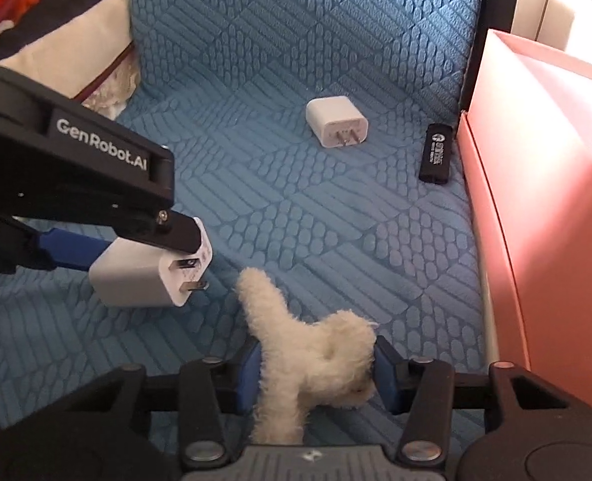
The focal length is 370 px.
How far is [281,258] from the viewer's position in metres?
0.260

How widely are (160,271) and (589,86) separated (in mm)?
361

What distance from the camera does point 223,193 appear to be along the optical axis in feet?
0.993

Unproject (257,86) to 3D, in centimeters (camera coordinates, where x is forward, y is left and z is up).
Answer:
(33.8, 3.8, 15.0)

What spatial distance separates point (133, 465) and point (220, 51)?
349 millimetres

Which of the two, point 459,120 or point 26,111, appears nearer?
point 26,111

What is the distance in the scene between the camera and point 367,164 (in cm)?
30.5

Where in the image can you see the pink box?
(573,267)

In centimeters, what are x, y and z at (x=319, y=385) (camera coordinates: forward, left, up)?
(12.0, -0.8, -5.0)

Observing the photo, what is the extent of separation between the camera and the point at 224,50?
31.6 centimetres

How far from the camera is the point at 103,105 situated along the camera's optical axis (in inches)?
14.13

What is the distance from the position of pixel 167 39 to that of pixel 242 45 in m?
0.080

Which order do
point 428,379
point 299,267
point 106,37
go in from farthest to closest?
point 106,37 > point 299,267 > point 428,379

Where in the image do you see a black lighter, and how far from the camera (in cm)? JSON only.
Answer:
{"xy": [437, 152], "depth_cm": 29.7}

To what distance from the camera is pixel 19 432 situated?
0.051 metres

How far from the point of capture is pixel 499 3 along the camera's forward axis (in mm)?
208

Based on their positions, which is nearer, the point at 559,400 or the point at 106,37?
the point at 559,400

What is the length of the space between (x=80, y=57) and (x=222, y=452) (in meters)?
0.404

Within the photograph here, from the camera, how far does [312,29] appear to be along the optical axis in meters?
0.286
